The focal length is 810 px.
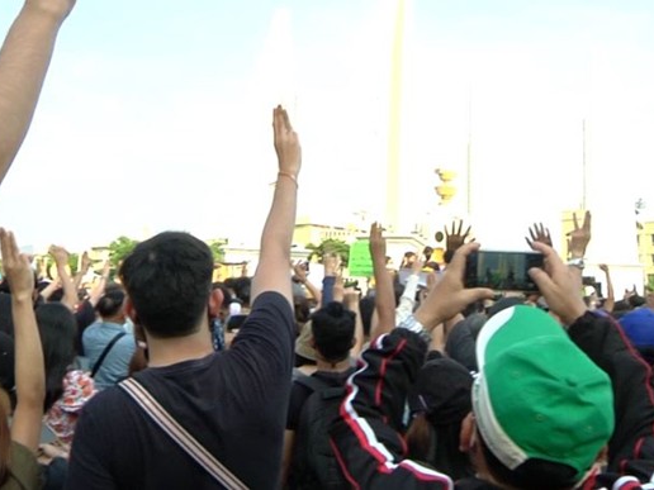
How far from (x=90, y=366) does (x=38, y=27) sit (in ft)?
13.9

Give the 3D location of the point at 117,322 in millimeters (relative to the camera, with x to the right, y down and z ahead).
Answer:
(-1462, 539, 5710)

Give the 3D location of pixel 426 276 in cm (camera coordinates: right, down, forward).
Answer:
(114, 36, 929)

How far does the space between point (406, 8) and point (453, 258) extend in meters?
48.5

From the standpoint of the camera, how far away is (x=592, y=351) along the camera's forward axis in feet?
7.58

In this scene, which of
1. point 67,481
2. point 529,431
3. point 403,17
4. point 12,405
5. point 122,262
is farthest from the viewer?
point 403,17

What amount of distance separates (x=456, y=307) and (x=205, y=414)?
84 centimetres

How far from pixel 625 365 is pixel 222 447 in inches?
44.9

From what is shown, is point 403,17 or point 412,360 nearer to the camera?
point 412,360

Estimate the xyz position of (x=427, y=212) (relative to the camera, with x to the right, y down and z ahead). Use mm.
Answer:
(5455, -1782, 44007)

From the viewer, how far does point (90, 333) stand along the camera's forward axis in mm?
5540

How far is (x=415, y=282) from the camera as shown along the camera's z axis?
14.9 feet

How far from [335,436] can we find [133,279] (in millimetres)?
719

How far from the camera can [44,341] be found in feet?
12.2

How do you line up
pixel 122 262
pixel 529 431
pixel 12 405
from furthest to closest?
pixel 12 405
pixel 122 262
pixel 529 431

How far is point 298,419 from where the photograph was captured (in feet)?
11.7

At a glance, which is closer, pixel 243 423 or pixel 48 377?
pixel 243 423

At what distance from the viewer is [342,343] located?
12.5 ft

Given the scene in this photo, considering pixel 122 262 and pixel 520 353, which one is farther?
pixel 122 262

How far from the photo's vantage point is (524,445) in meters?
1.61

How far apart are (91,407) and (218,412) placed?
0.32 metres

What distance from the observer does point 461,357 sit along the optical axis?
4897 mm

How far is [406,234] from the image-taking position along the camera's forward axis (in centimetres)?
4181
